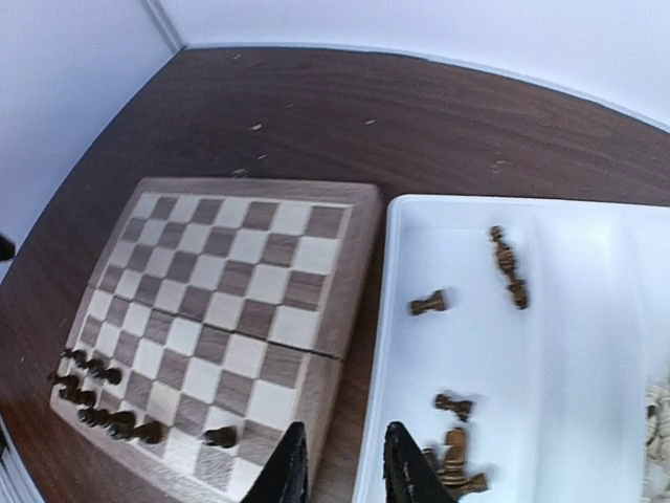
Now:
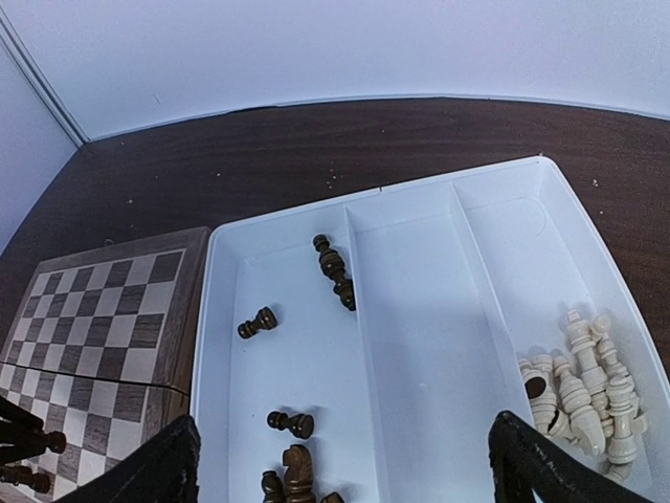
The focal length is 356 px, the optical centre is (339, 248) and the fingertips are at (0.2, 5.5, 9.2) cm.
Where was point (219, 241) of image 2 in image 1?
[399, 211]
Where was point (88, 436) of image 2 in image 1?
[221, 393]
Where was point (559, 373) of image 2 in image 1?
[662, 403]
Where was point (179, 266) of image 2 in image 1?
[343, 225]
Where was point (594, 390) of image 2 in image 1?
out of view
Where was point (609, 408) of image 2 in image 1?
out of view
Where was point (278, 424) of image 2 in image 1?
[442, 406]
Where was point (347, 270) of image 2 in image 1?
[521, 270]
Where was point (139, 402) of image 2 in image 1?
[294, 368]
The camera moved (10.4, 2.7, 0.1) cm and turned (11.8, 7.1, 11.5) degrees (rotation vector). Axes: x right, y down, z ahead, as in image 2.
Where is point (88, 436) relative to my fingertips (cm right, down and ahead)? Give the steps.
Match in image 1: (221, 393)
Lens distortion: too large to triangulate
Estimated depth ≈ 19.6 cm
Right of the camera ≈ -19.1 cm
Down from the camera ≈ 14.3 cm
Offset = (right, down, depth) - fingertips = (-19.1, 14.3, 19.6) - (0.2, 5.5, 9.2) = (-19.3, 8.8, 10.4) cm
Would closing now pinch that exact spot? no
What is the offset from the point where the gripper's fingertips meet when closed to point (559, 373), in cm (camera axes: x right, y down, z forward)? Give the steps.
Match in image 1: (662, 403)
Lens distortion: too large to triangulate
Estimated depth ≈ 17.1 cm
Right of the camera ≈ 12.8 cm
Down from the camera ≈ 7.3 cm
Offset = (right, down, depth) - fingertips = (12.8, 7.3, 17.1) - (0.2, 5.5, 9.2) = (12.6, 1.8, 7.9) cm
Would closing now pinch that exact spot? no
